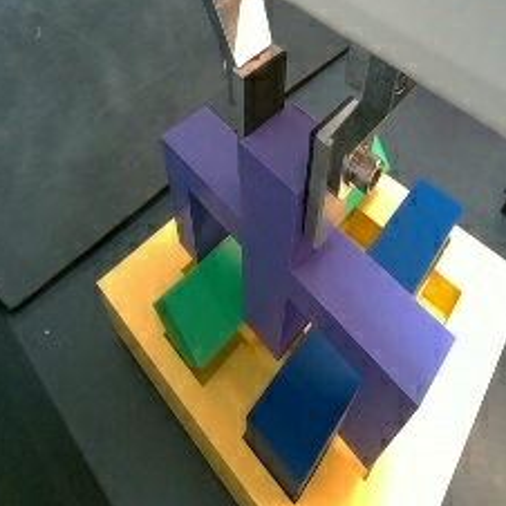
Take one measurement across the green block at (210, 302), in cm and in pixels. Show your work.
Actual size ≈ 4.2 cm
Opposite edges: (186, 274), (235, 329)
Size in the image = √((235 − 186)² + (329 − 274)²) = 74 px
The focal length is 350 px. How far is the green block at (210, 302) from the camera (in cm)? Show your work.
Depth = focal length × actual size / size in the image = 350 × 4.2 / 74 = 19.9 cm
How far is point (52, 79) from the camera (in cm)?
30.5
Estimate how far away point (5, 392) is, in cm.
19.6
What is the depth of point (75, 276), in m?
0.31
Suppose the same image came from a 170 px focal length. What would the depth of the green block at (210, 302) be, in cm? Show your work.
Depth = focal length × actual size / size in the image = 170 × 4.2 / 74 = 9.6 cm
